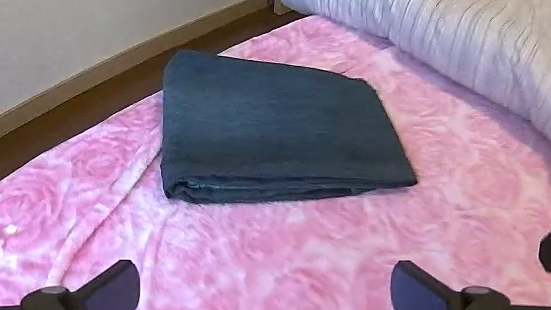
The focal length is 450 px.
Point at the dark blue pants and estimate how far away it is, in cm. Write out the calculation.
Pixel: (278, 132)
Opposite edges: (162, 127), (394, 127)
Size in pixels = 394 − 162 = 232 px
Real size ≈ 33.3 cm
Depth = focal length × real size / size in pixels = 450 × 33.3 / 232 = 64.6 cm
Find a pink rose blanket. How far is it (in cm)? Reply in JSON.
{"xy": [488, 197], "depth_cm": 60.7}
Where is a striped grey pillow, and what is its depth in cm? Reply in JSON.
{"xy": [447, 16], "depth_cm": 73.9}
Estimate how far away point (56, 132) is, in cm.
143.7
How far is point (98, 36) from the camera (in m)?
1.482
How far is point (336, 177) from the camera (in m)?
0.558
